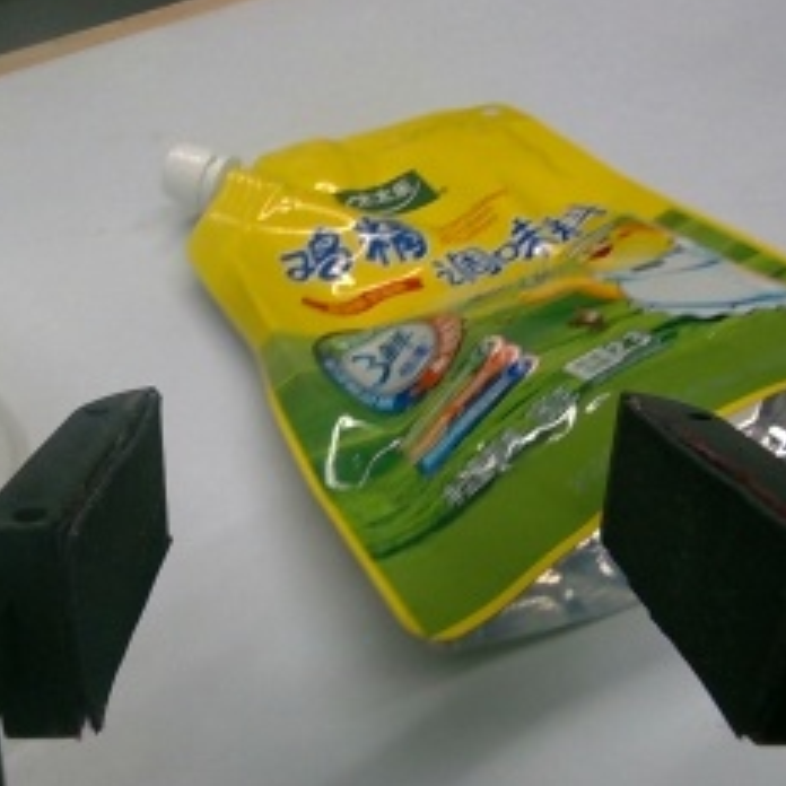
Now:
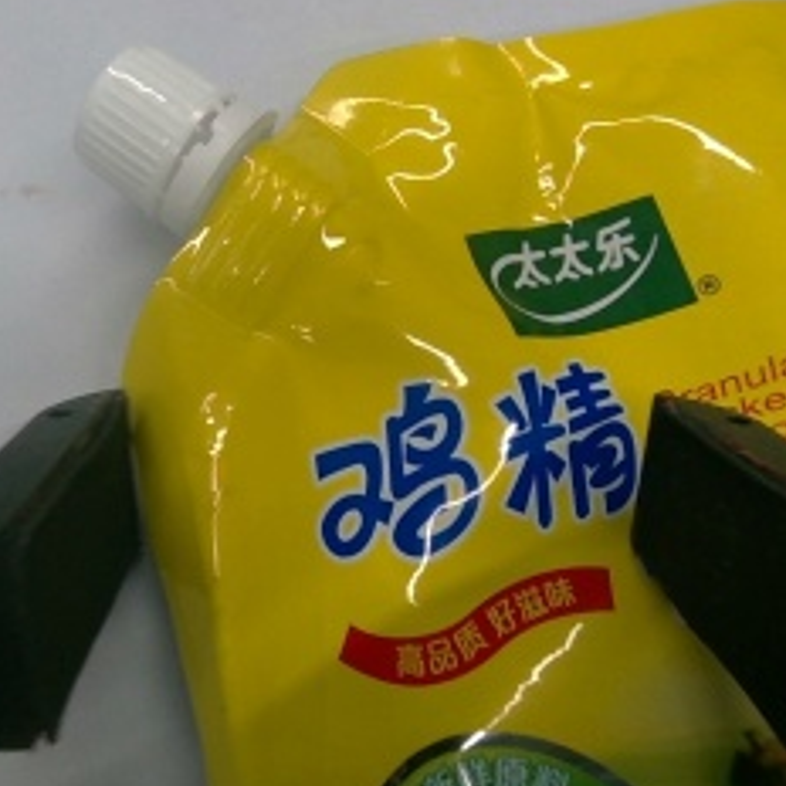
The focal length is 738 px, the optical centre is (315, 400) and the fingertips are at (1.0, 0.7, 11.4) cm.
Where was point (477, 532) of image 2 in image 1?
[355, 269]
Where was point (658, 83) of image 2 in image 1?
[407, 137]
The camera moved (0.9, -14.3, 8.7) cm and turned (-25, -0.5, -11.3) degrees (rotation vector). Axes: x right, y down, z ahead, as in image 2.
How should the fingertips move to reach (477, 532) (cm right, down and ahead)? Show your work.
Match in image 1: (355, 269)
Lens distortion: small
With the camera's turn undone = (355, 269) rotated by (25, 0.5, 11.3) degrees = (436, -101)
Parallax in y = -101 - 532 = -633 px
Pixels from centre = -101 - 400 = -501 px
Depth = (focal length * move down - pixels from centre * move ahead) / parallax = (738 * (-14.3) - (-501) * 8.7) / (-633) = (-10553.4 - (-4358.7)) / (-633) = -6194.7 / (-633) = 9.8 cm
Right of the camera = (x - centre x) * depth / focal length = (477 - 315) * 9.8 / 738 = 2.2 cm
Down from the camera = (y - centre y) * depth / focal length = (532 - 400) * 9.8 / 738 = 1.8 cm
Offset = (right, down, depth) - fingertips = (2.2, 1.8, 9.8) - (1.0, 0.7, 11.4) = (1.2, 1.1, -1.6) cm
Is that point where the fingertips would close? yes
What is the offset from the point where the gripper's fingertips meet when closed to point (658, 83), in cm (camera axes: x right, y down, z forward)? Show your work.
Match in image 1: (407, 137)
Lens distortion: small
With the camera's turn undone = (407, 137) rotated by (25, 0.5, 11.3) degrees = (548, -290)
Parallax in y = -290 - 83 = -373 px
Pixels from centre = -290 - 400 = -690 px
Depth = (focal length * move down - pixels from centre * move ahead) / parallax = (738 * (-14.3) - (-690) * 8.7) / (-373) = (-10553.4 - (-6003)) / (-373) = -4550.4 / (-373) = 12.2 cm
Right of the camera = (x - centre x) * depth / focal length = (658 - 315) * 12.2 / 738 = 5.7 cm
Down from the camera = (y - centre y) * depth / focal length = (83 - 400) * 12.2 / 738 = -5.2 cm
Offset = (right, down, depth) - fingertips = (5.7, -5.2, 12.2) - (1.0, 0.7, 11.4) = (4.7, -5.9, 0.8) cm
Is that point where the fingertips would close? no
